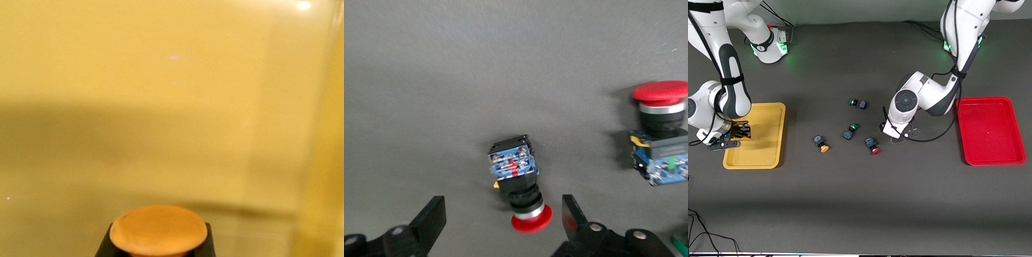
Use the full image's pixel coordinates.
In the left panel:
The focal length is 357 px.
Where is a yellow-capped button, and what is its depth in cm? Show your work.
Location: (156, 233)
Opposite edges: (109, 233), (207, 233)
Apparent size = 207 − 109 = 98 px
Actual size ≈ 3.8 cm
Depth = focal length × actual size / apparent size = 357 × 3.8 / 98 = 13.8 cm
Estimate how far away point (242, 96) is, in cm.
18.0
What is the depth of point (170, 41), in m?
0.174
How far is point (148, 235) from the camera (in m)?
0.134
